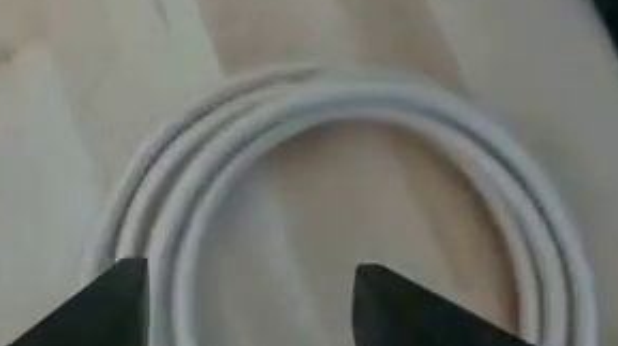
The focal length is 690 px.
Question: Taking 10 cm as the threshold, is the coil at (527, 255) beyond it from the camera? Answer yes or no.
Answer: Yes

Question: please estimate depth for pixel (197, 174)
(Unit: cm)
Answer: 19.6 cm

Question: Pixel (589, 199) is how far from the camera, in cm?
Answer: 25.2 cm

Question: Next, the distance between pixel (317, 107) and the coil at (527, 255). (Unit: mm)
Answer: 81 mm

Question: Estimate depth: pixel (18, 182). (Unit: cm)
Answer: 17.7 cm

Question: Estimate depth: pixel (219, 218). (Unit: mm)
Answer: 196 mm

